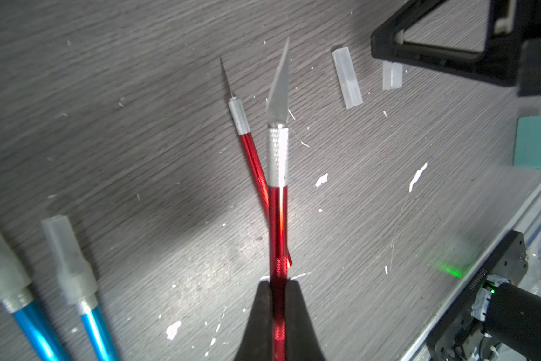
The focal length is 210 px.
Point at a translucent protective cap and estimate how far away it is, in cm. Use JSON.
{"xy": [75, 273], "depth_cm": 10.2}
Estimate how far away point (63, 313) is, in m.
0.111
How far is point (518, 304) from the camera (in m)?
0.229
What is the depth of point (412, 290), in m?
0.224
